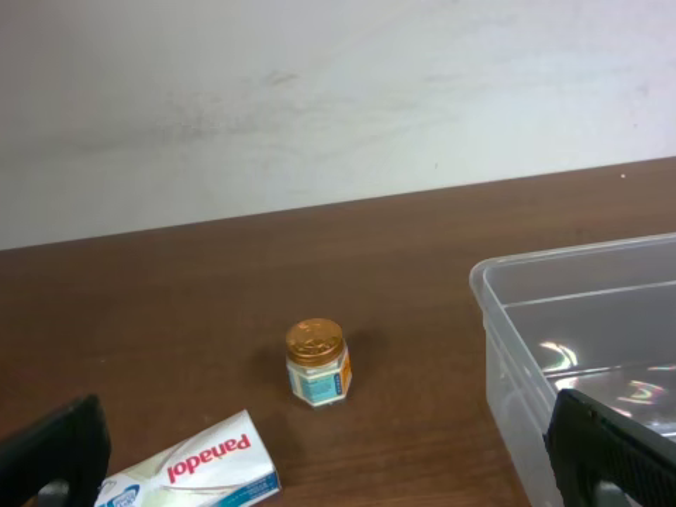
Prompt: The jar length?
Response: 6.0cm

